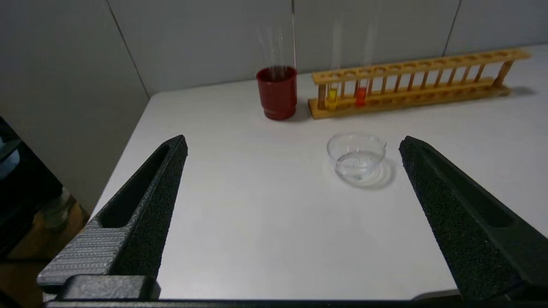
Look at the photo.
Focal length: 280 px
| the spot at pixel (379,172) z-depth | 437 millimetres |
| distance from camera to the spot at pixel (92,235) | 72 millimetres |
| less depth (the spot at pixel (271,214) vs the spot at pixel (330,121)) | the spot at pixel (271,214) |
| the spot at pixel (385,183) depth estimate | 419 millimetres |
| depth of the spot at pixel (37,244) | 1401 millimetres |
